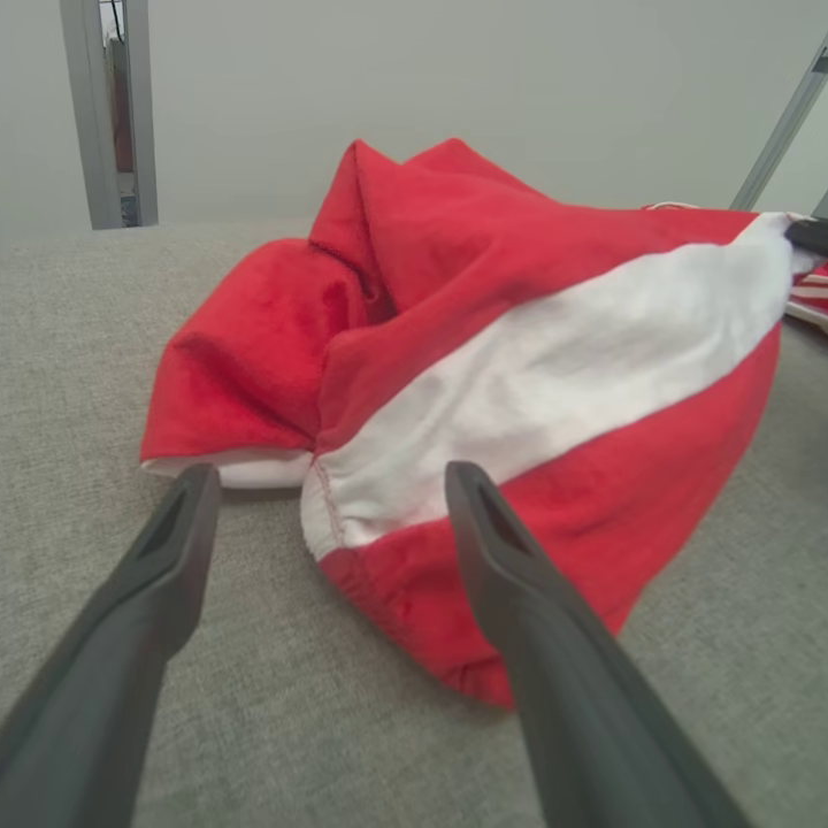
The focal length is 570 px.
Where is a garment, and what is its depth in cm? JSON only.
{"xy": [503, 329], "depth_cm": 12.6}
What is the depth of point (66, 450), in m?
0.173
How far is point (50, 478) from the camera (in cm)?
16.3
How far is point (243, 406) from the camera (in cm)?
15.6
